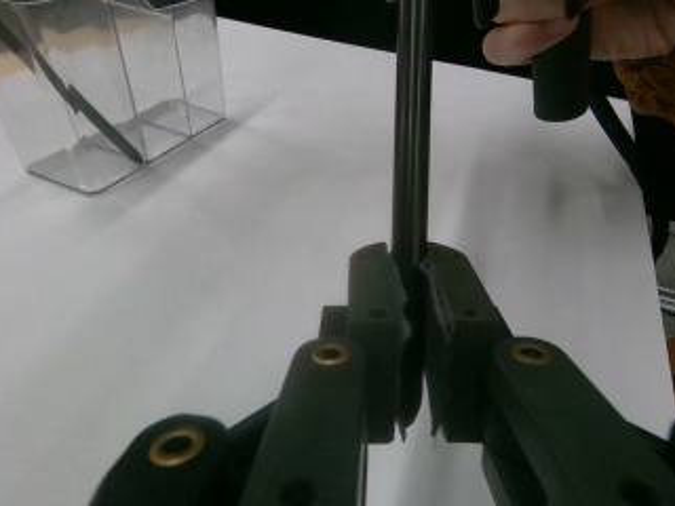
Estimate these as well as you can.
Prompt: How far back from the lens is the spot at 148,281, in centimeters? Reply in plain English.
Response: In camera coordinates, the spot at 148,281 has a depth of 22.0 cm.

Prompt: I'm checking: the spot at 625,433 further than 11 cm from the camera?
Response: no

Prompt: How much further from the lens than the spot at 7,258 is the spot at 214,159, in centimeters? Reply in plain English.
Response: From the viewpoint, the spot at 214,159 is farther than the spot at 7,258 by approximately 8.0 cm.

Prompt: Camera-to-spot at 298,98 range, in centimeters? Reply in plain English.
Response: The spot at 298,98 has a depth from the camera of 39.0 cm.

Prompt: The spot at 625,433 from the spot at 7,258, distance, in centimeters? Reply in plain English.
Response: distance from the spot at 625,433 to the spot at 7,258 is roughly 26.1 cm

